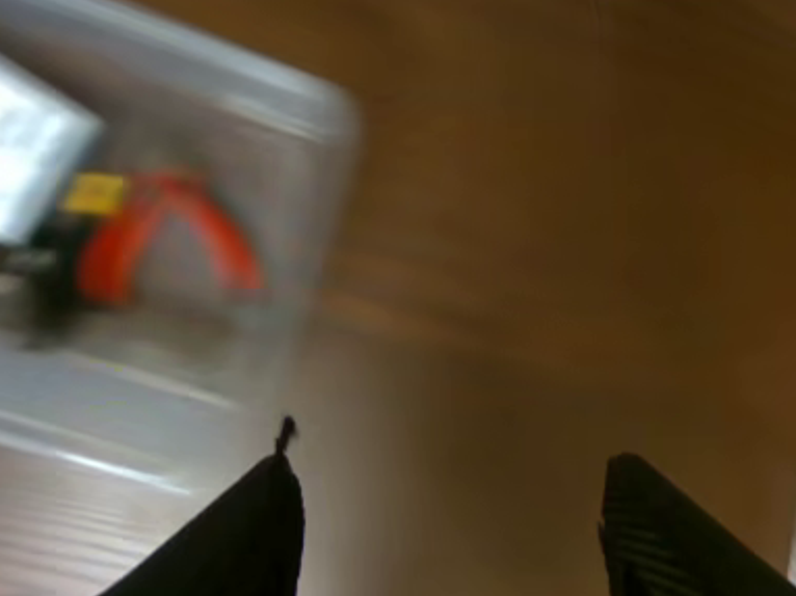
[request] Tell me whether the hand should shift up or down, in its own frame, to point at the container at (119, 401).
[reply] down
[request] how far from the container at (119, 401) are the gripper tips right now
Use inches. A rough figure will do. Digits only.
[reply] 13
